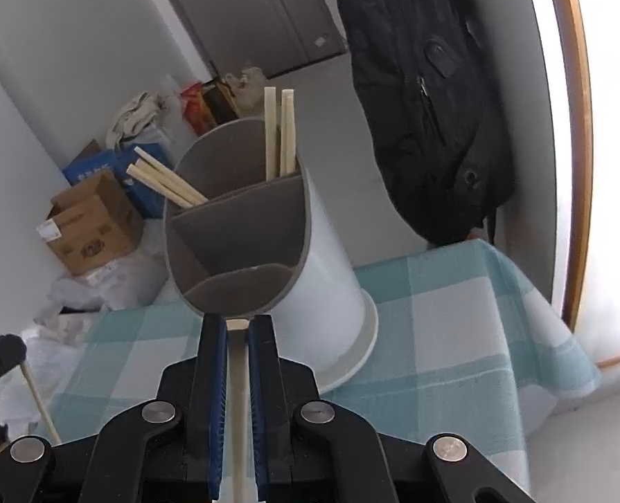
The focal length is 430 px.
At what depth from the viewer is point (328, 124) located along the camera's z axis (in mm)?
1643

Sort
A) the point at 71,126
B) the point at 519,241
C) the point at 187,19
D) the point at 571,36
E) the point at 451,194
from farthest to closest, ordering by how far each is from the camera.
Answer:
the point at 187,19 → the point at 71,126 → the point at 519,241 → the point at 451,194 → the point at 571,36

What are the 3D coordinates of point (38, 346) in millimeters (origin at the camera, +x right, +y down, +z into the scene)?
(-700, 268, 947)

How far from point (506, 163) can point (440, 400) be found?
12.93 inches

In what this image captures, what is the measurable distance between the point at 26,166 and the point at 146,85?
973 mm

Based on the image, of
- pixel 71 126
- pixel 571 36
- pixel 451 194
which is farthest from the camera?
pixel 71 126

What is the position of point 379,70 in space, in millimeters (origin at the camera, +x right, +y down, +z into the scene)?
(77, -183, 411)

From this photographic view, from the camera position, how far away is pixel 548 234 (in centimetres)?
38.0

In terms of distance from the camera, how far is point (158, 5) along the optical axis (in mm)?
2129

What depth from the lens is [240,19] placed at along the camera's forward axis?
7.350ft

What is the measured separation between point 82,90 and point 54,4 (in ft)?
1.417

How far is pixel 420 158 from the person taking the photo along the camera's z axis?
47.4cm

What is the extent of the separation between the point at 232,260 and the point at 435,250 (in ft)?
0.591

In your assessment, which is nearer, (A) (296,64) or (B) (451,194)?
(B) (451,194)

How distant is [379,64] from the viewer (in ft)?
1.328

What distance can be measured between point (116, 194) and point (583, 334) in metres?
1.224

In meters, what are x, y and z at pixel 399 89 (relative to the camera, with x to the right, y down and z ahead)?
(0.097, -0.165, 0.417)

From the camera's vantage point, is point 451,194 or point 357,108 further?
point 357,108

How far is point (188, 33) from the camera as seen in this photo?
89.78 inches

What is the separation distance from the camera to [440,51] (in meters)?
0.383

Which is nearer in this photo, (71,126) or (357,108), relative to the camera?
(71,126)

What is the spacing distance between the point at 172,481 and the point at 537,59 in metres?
0.329

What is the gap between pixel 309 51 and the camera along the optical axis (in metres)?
2.350
